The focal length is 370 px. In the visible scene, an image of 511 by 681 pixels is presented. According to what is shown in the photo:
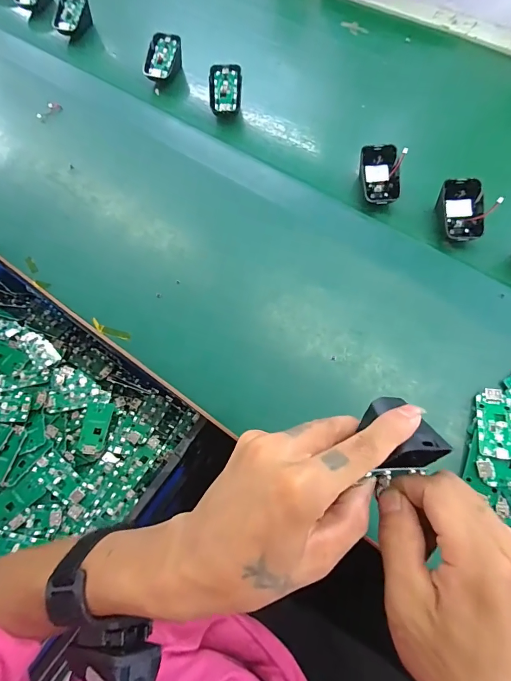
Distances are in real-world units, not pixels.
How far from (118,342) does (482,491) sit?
374mm

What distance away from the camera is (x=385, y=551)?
0.649 feet

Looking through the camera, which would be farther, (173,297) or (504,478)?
(173,297)

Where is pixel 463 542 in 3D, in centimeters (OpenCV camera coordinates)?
(9.9, 9.6, 17.5)

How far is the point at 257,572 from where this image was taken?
177 millimetres

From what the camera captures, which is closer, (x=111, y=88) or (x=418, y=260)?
(x=418, y=260)

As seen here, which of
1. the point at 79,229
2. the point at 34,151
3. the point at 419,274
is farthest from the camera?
the point at 34,151

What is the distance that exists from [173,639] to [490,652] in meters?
0.368

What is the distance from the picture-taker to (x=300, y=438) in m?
0.202

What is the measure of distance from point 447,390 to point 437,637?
0.767 feet

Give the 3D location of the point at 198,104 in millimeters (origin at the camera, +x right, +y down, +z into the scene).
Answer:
(-84, -351, 548)

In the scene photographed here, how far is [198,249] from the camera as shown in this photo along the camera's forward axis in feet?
1.438

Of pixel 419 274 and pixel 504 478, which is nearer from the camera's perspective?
pixel 504 478

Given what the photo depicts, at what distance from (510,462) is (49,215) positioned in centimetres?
56.8

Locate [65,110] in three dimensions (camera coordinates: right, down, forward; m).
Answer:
(-0.278, -0.337, 0.542)

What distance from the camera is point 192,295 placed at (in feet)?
1.364

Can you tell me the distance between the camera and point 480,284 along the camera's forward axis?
401 millimetres

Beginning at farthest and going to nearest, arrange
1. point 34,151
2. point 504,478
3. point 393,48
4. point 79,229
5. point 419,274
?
point 393,48, point 34,151, point 79,229, point 419,274, point 504,478

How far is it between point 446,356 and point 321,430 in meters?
0.229

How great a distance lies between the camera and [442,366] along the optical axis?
37.0 centimetres

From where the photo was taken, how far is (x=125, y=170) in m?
0.494

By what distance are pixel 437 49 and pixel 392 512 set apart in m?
0.716

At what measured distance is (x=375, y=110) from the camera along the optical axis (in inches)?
24.02
